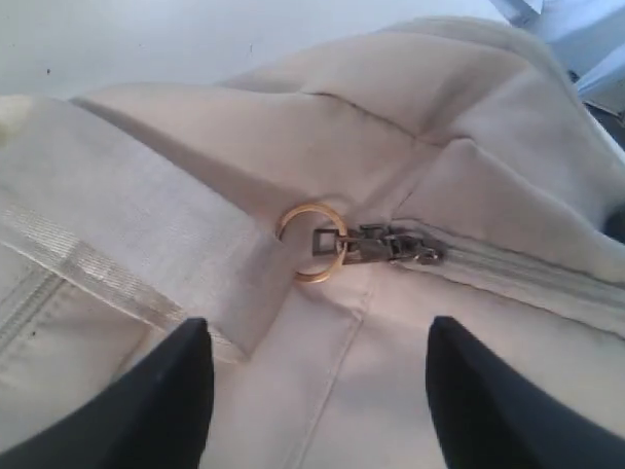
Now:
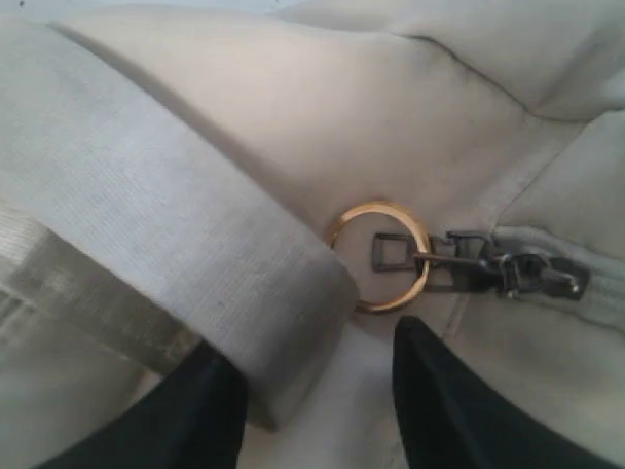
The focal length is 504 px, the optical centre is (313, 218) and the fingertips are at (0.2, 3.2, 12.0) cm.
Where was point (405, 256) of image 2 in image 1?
[333, 244]
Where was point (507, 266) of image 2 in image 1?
[392, 243]
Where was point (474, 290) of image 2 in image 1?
[373, 261]
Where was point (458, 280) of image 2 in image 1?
[365, 255]
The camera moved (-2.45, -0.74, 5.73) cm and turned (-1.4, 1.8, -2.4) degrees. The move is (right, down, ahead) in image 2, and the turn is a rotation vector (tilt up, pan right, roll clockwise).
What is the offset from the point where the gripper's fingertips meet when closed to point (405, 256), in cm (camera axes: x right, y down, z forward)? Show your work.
Match in image 1: (333, 244)
Lens distortion: small
With the camera's turn undone = (333, 244) rotated by (1.4, -1.8, 2.4) degrees = (316, 232)
Shift in x = 316 − 405 = -89 px
Pixels from centre = 316 − 313 = 3 px
Depth = (focal length × move right − pixels from centre × move ahead) ÷ shift = (504 × (-2.45) − 3 × 5.73) ÷ (-89) = (-1234.8 − 17.19) ÷ (-89) = -1251.99 ÷ (-89) = 14.1 cm
Right of the camera = (x − centre x) × depth ÷ focal length = (405 − 313) × 14.1 ÷ 504 = 2.6 cm
Down from the camera = (y − centre y) × depth ÷ focal length = (256 − 218) × 14.1 ÷ 504 = 1.1 cm
From the fingertips = (right, down, depth) − fingertips = (2.6, 1.1, 14.1) − (0.2, 3.2, 12.0) = (2.4, -2.1, 2.1) cm
Between the fingers? no
